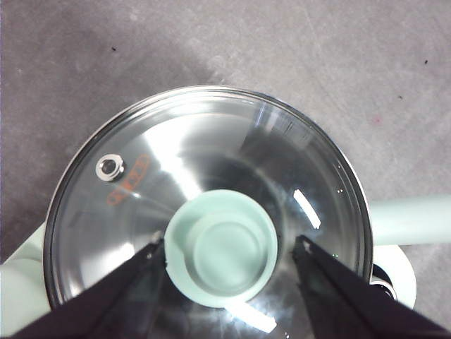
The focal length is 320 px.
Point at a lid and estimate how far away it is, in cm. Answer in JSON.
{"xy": [230, 155], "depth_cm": 15.5}
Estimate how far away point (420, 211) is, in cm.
19.8
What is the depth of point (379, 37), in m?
0.343
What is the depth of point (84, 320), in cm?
7.2
